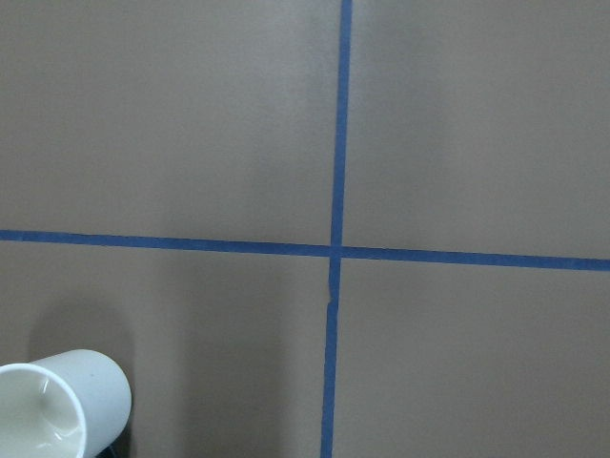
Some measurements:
The z-distance from the camera to the spot at pixel (282, 425) is 0.378 m.
The z-distance from the camera to the spot at pixel (43, 49) is 0.417 m.
The depth of the spot at pixel (452, 80) is 0.396 m.
The Euclidean distance from the spot at pixel (282, 425) to the spot at pixel (97, 221) measures 0.244 m.
Along the camera's viewing axis, the spot at pixel (253, 326) is 0.386 m out.
